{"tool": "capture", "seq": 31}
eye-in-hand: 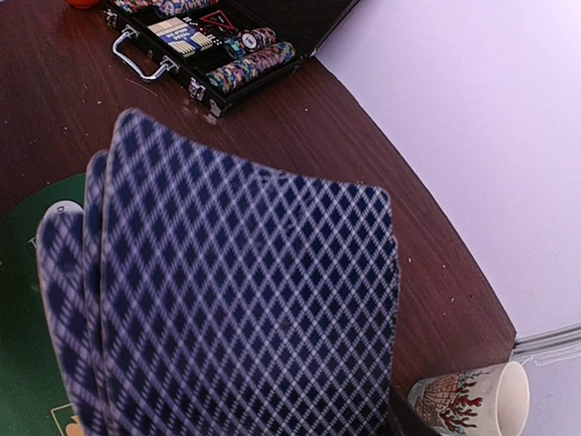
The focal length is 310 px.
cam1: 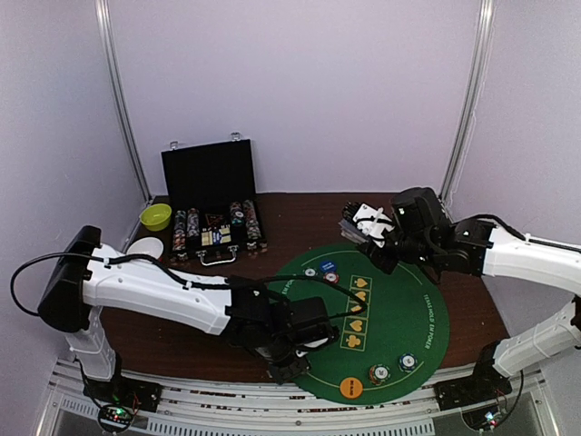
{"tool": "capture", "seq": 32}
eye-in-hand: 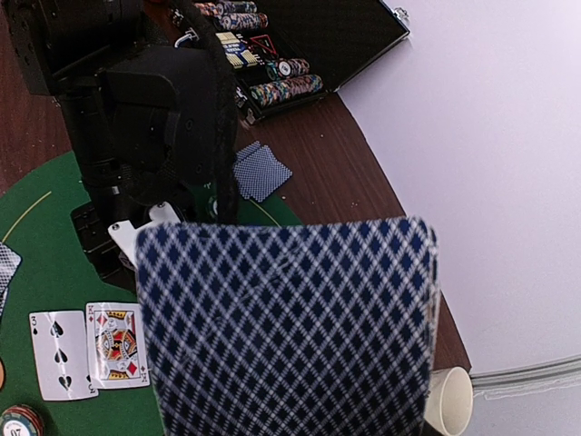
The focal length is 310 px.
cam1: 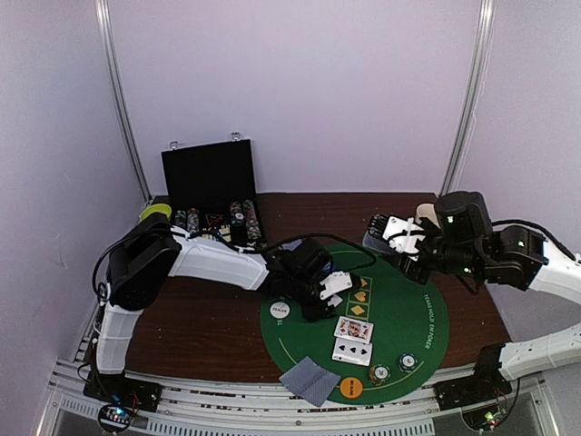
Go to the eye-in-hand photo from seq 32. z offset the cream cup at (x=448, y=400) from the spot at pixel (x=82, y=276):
0.073 m
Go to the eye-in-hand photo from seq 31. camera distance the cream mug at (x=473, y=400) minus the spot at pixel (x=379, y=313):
0.173 m
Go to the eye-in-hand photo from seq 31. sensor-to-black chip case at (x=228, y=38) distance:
0.434 m
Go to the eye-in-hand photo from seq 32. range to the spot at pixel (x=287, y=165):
0.479 m
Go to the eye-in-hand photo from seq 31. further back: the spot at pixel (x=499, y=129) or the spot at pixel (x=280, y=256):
the spot at pixel (x=499, y=129)
